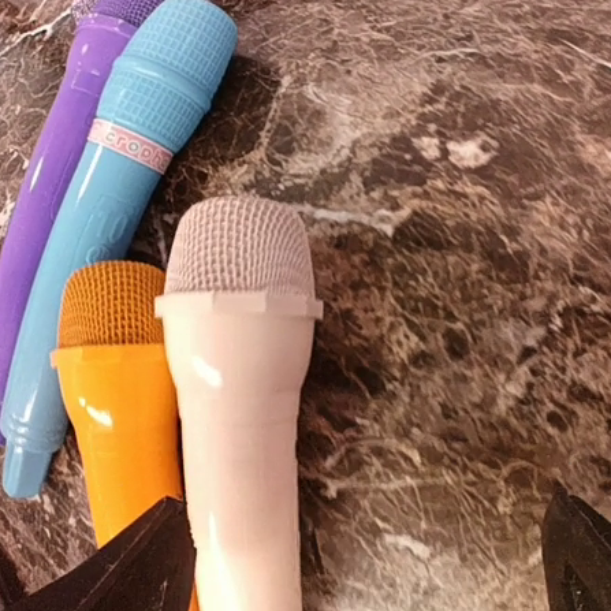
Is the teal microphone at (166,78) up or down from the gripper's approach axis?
up

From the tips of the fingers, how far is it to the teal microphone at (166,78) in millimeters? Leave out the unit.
161

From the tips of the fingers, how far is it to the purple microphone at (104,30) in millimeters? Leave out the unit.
210

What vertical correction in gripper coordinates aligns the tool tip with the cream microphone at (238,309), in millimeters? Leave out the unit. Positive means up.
34

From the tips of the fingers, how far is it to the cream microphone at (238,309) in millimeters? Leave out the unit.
61

